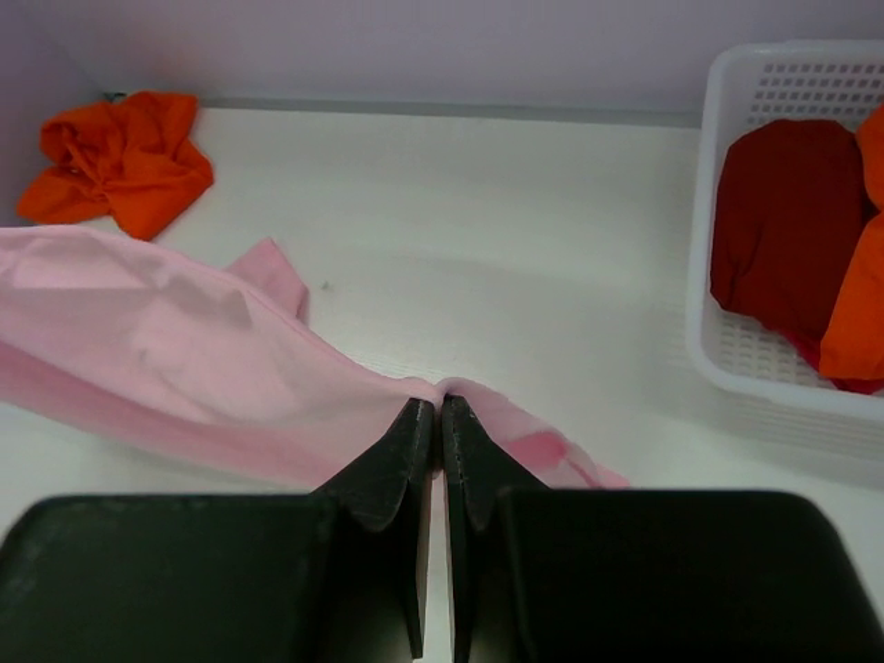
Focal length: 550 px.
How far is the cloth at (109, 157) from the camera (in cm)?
76.1
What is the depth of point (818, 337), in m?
0.439
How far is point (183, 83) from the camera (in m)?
0.801
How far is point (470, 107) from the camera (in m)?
0.692
